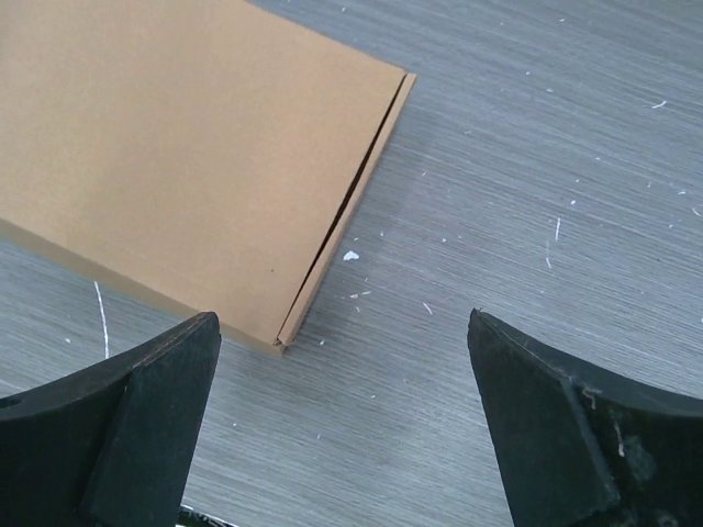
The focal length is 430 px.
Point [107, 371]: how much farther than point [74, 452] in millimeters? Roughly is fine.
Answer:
~22 mm.
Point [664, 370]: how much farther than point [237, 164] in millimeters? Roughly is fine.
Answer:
~57 mm.
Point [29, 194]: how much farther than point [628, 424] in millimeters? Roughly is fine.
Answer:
~170 mm.
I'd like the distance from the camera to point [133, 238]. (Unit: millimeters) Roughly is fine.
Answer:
~235 mm.
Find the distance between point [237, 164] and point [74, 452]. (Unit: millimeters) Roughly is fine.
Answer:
~195 mm.
